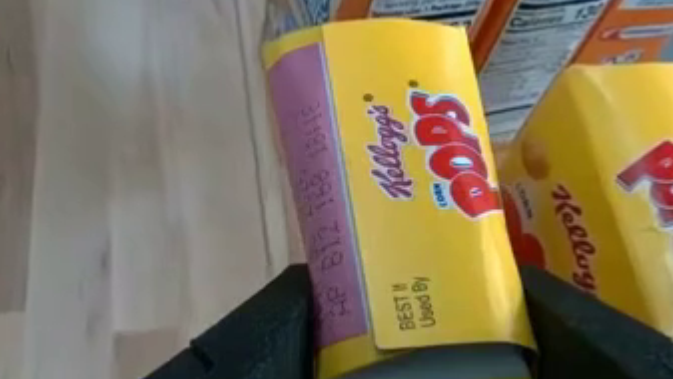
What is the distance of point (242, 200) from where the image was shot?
0.408m

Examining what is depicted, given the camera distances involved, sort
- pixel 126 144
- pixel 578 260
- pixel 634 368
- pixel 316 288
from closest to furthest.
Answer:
1. pixel 634 368
2. pixel 316 288
3. pixel 578 260
4. pixel 126 144

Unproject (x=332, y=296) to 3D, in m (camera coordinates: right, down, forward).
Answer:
(0.000, 0.015, 0.090)

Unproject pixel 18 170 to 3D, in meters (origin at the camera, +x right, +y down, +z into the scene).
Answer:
(-0.191, -0.012, 0.395)

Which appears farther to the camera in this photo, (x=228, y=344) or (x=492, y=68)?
(x=492, y=68)

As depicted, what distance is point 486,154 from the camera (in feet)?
0.344

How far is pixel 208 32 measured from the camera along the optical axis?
0.473m

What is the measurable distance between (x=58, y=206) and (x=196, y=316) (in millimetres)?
107

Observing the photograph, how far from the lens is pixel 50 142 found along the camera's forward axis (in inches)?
16.07

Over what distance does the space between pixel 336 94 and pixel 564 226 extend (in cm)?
5.3

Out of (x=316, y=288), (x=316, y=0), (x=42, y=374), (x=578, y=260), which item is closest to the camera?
(x=316, y=288)

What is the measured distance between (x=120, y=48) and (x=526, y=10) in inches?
13.41

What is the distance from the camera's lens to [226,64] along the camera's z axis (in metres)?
0.461

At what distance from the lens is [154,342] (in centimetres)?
35.7

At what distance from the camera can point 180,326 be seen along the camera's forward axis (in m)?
0.364

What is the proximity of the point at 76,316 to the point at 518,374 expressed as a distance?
0.318 m

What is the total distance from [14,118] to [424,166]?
1.254 feet

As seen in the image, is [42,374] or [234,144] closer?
[42,374]

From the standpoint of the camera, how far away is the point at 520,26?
190 mm

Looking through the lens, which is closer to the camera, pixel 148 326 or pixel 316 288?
pixel 316 288

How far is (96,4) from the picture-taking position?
0.470 m

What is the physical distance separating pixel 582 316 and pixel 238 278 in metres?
0.316

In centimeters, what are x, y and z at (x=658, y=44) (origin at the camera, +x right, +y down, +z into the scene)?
(11.6, -5.2, 22.8)
